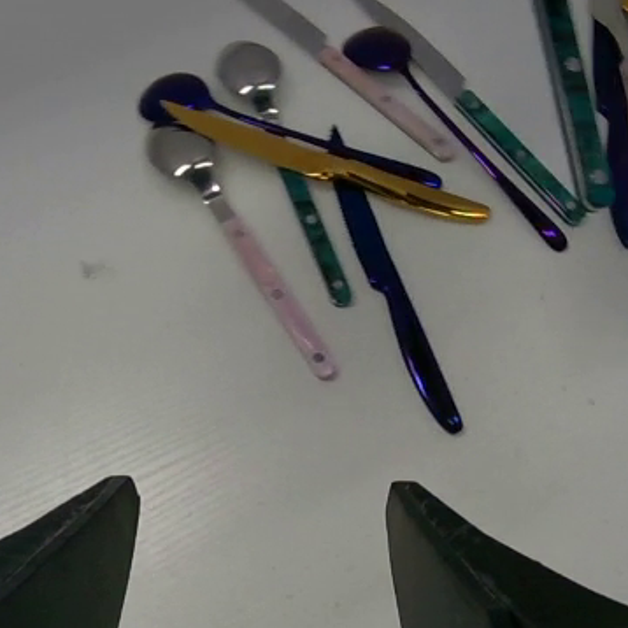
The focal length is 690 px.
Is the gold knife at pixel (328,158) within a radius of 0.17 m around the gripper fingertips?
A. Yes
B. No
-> B
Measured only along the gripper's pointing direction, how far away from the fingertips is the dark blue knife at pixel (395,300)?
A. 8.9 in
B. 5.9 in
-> A
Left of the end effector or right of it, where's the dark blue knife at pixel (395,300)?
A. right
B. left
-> A
